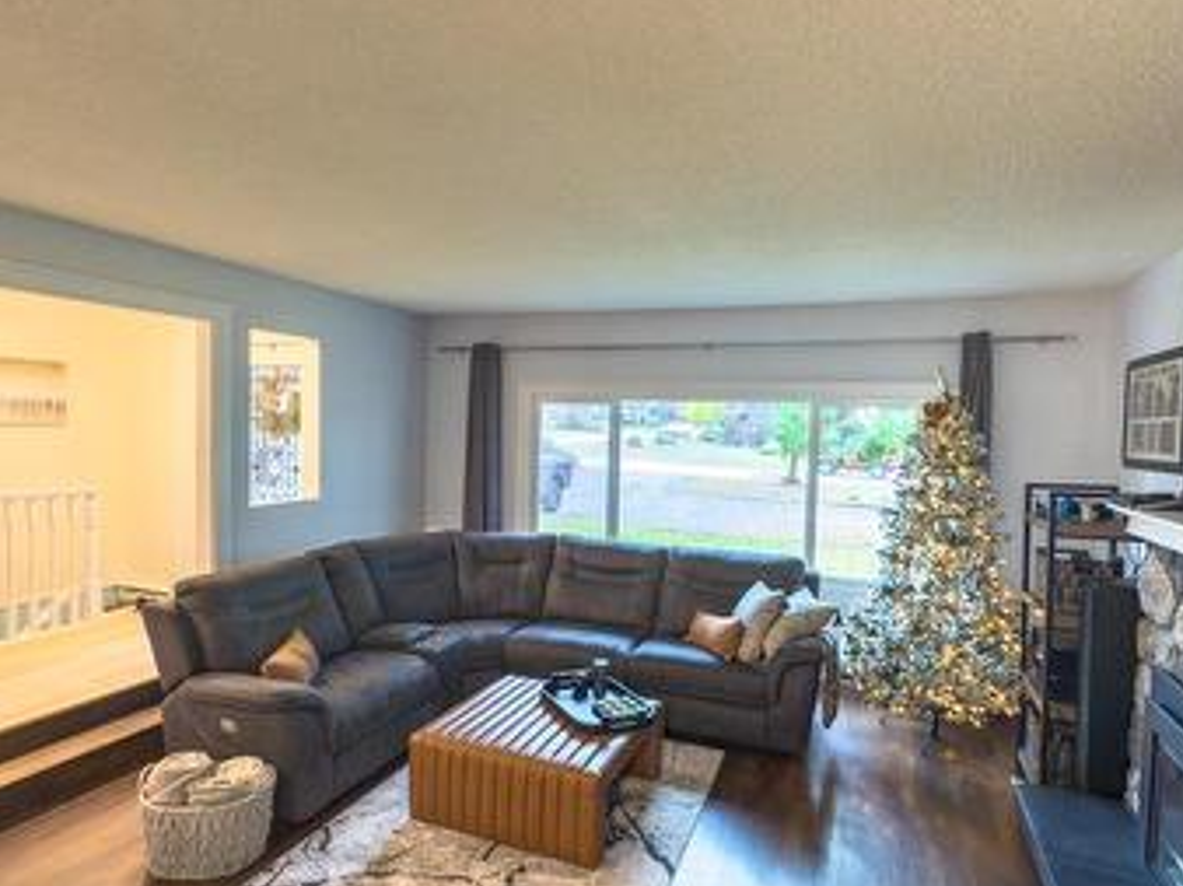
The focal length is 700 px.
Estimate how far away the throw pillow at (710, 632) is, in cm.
379.6
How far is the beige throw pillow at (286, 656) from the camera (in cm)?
316.3
